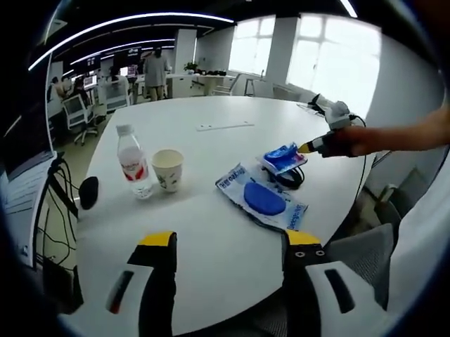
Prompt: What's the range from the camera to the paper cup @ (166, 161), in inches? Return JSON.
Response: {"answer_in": 12}

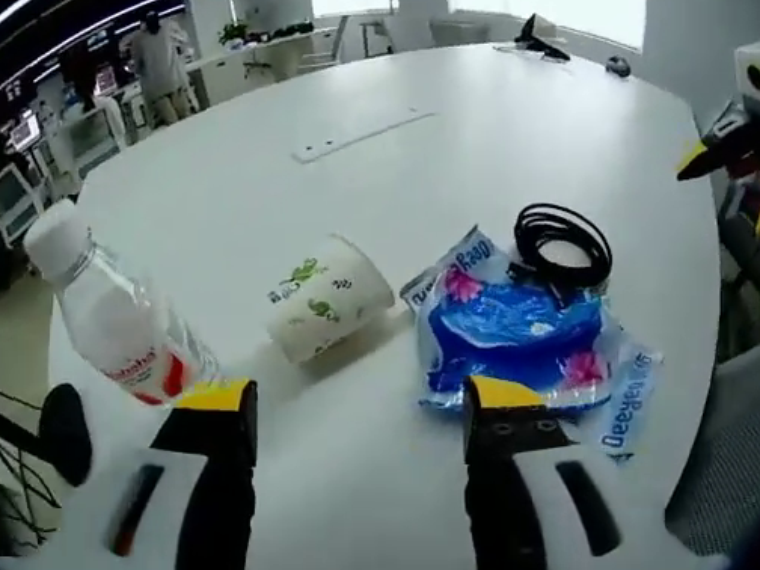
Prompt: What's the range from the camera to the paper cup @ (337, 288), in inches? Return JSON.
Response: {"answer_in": 8}

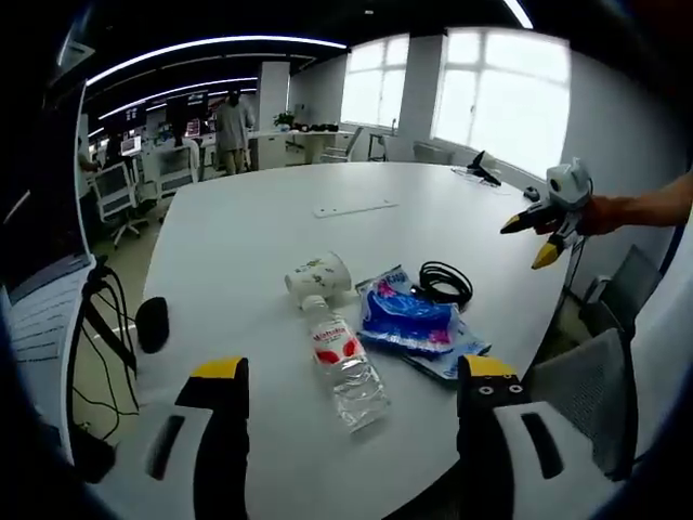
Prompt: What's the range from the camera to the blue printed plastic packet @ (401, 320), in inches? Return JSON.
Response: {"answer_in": 12}

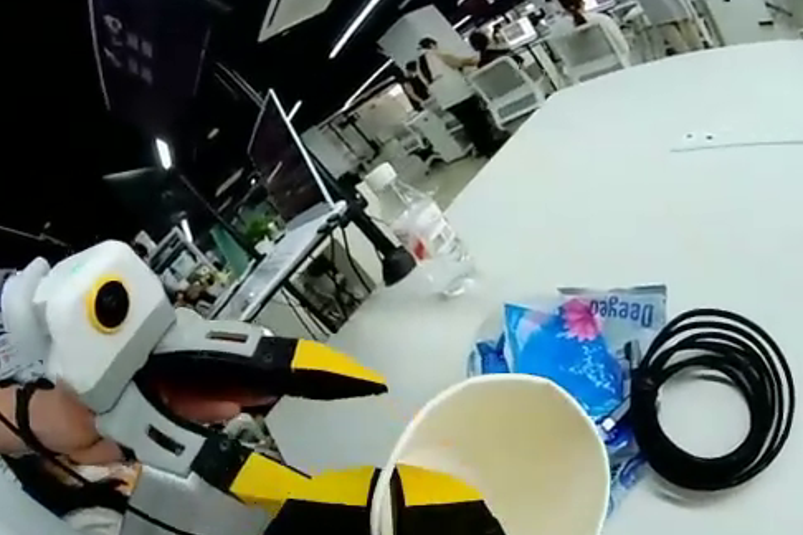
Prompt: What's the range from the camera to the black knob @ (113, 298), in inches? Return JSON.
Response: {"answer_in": 5}

